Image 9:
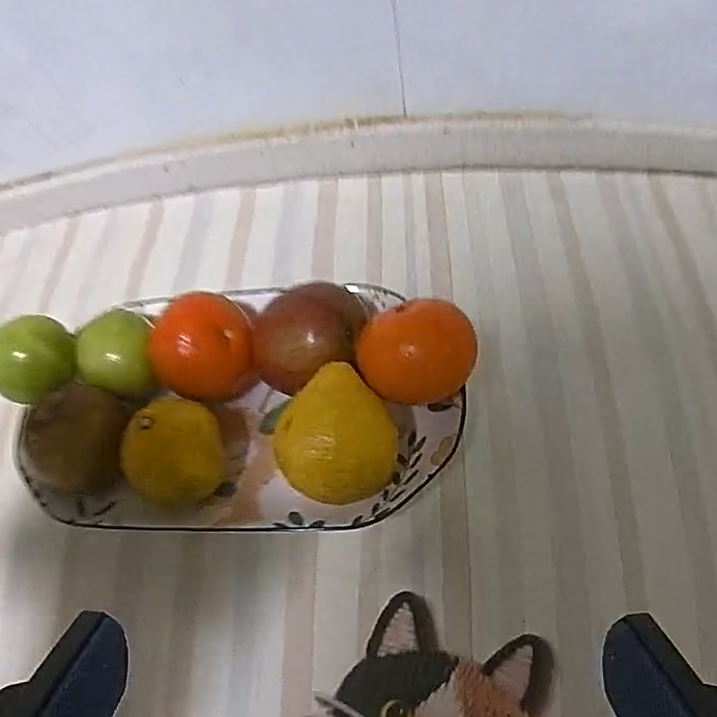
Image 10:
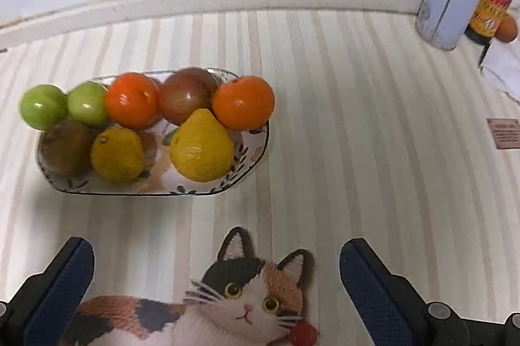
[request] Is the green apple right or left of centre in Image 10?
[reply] Left.
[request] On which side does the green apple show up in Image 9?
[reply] Left.
